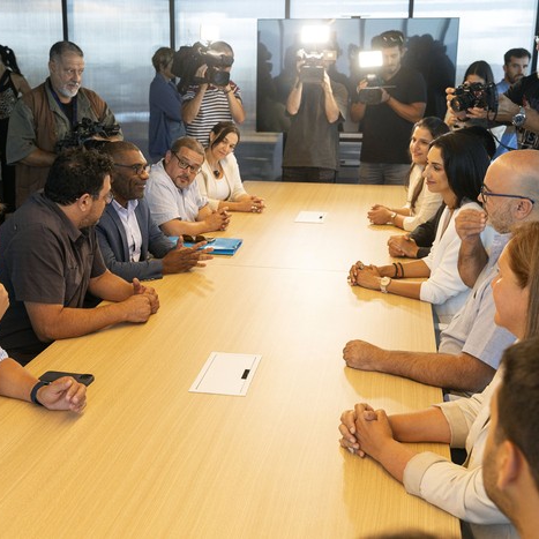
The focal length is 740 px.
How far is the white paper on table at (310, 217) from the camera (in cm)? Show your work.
Opposite edges: (296, 216), (325, 217)
Actual span ≈ 18.0 cm
Apparent span = √((325 − 296)² + (217 − 216)²) = 29 px
Distance from the camera = focal length × actual span ÷ apparent span = 740 × 18.0 ÷ 29 = 459.3 cm
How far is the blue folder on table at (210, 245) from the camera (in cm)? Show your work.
Opposite edges: (169, 241), (242, 243)
Actual span ≈ 36.8 cm
Apparent span = √((242 − 169)² + (243 − 241)²) = 73 px
Distance from the camera = focal length × actual span ÷ apparent span = 740 × 36.8 ÷ 73 = 373.0 cm
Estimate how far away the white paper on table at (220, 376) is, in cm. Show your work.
Opposite edges: (188, 390), (260, 356)
Actual span ≈ 22.9 cm
Apparent span = √((260 − 188)² + (390 − 356)²) = 80 px
Distance from the camera = focal length × actual span ÷ apparent span = 740 × 22.9 ÷ 80 = 211.8 cm
